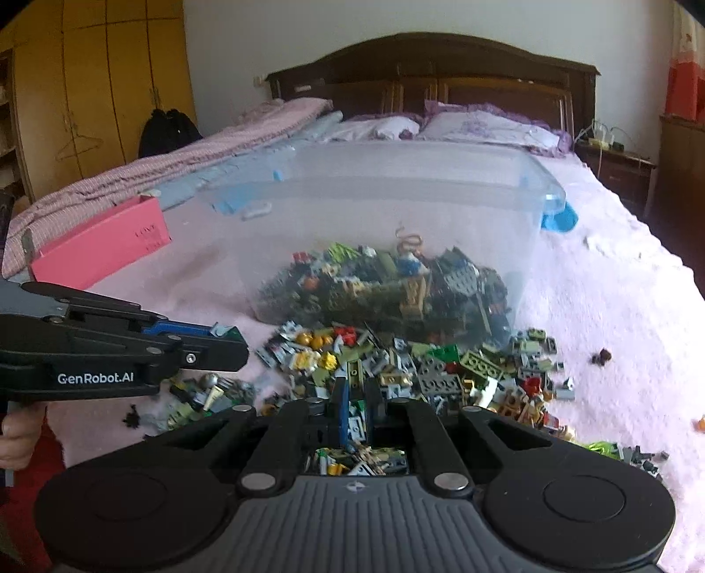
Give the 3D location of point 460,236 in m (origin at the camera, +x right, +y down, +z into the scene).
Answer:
(0.065, -0.045, 0.197)

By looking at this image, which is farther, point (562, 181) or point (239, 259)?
point (562, 181)

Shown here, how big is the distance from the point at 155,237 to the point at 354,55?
1.80 m

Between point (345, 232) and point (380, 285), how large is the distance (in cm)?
4.8

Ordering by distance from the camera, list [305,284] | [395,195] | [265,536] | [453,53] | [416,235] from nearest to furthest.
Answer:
[265,536]
[395,195]
[416,235]
[305,284]
[453,53]

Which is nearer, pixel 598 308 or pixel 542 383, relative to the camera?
pixel 542 383

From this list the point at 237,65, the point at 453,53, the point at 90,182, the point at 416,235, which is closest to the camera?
the point at 416,235

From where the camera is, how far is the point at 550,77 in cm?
120.5

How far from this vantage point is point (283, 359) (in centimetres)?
25.3

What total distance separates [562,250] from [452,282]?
0.916 ft

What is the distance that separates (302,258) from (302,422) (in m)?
0.18

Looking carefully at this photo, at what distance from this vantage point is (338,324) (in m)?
0.28

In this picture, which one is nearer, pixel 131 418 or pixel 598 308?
pixel 131 418

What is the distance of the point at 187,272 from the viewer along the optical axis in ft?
1.39

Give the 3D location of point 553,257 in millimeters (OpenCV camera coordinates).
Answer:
(258, -66, 371)

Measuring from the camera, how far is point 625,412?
173mm

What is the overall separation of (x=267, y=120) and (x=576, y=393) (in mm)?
1669

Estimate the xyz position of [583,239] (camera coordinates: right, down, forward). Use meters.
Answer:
(0.350, -0.106, 0.412)

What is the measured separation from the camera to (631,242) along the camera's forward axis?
407 millimetres

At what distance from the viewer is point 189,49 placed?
6.171 ft

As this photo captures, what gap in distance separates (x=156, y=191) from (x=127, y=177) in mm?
115

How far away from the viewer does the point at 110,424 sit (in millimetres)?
209

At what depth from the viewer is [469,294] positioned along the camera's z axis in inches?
8.74
